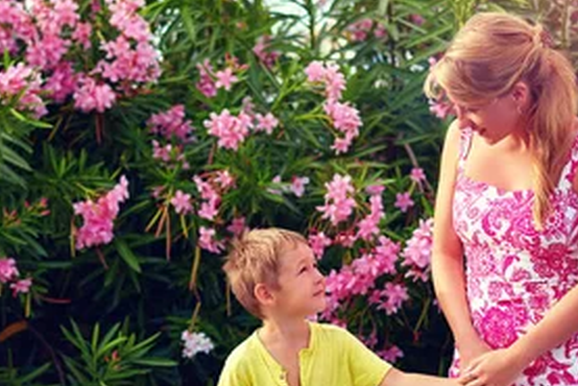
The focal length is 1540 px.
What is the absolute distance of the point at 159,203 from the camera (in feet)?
14.2

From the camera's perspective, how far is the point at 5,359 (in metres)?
4.33

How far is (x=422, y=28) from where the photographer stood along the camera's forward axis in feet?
15.6

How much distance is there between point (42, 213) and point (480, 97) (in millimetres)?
1409

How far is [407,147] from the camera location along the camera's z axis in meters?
4.54

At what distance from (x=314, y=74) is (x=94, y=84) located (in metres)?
0.64

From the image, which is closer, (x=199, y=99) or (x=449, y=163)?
(x=449, y=163)

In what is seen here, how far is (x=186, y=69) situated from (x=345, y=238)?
751 millimetres

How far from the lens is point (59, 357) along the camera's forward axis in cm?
435

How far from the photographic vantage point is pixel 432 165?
15.2ft

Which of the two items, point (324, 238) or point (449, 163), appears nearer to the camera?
point (449, 163)

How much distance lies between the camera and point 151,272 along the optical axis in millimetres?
4359

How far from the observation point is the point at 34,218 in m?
4.16

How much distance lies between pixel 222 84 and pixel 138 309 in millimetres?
691

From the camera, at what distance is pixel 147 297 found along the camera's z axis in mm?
4406

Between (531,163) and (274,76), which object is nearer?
(531,163)

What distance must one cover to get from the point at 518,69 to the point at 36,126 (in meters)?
1.53

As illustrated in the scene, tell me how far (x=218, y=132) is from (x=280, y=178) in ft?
0.77

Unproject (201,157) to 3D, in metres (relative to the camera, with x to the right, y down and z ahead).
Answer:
(-0.25, -0.10, 4.40)

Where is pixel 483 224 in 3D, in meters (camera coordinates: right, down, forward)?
(0.42, 0.07, 3.35)

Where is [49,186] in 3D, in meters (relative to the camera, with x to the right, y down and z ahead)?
(-0.66, -0.02, 4.22)
